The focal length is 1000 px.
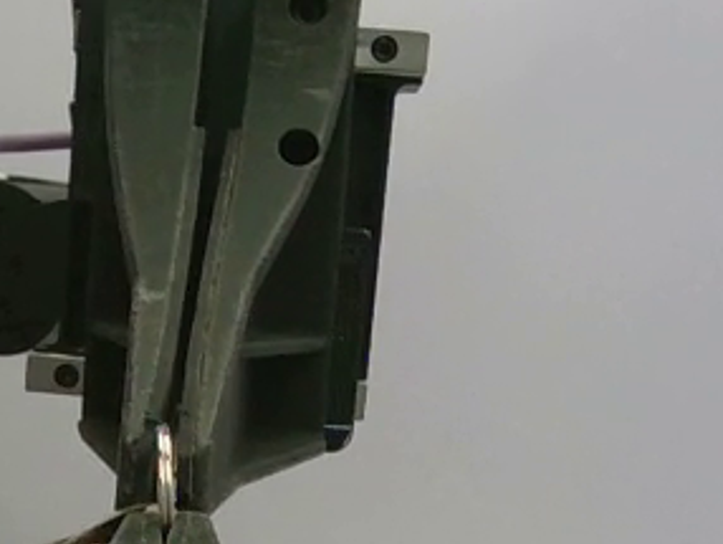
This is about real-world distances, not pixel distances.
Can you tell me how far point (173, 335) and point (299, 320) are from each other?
5.5 cm

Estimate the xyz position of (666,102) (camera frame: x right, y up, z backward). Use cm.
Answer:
(21.0, 11.5, -75.8)

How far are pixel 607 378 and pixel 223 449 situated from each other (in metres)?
0.658

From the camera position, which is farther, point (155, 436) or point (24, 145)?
point (24, 145)

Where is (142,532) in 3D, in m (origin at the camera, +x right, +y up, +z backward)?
(-0.029, -0.035, -0.128)

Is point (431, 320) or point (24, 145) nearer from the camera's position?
point (24, 145)

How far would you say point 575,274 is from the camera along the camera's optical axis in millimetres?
763

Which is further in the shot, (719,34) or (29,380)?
(719,34)

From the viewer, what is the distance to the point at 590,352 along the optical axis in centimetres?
77.7

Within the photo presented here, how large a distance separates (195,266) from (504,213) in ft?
1.913

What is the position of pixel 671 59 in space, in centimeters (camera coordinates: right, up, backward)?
(21.1, 14.4, -75.3)

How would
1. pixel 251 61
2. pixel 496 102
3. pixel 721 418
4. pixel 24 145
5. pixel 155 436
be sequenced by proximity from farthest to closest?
pixel 721 418, pixel 496 102, pixel 24 145, pixel 251 61, pixel 155 436

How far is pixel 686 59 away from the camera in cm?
75.6

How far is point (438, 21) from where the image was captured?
712 mm

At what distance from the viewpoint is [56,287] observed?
11.91 inches

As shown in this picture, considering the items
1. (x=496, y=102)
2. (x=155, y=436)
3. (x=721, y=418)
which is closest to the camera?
(x=155, y=436)

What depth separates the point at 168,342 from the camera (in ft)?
0.526

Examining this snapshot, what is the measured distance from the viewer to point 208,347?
6.31 inches

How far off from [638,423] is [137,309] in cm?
68.8

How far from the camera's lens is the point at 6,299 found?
311mm

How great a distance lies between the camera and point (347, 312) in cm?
22.4

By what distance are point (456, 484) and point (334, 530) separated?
100 millimetres

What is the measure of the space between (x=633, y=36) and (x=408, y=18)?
15.9 cm
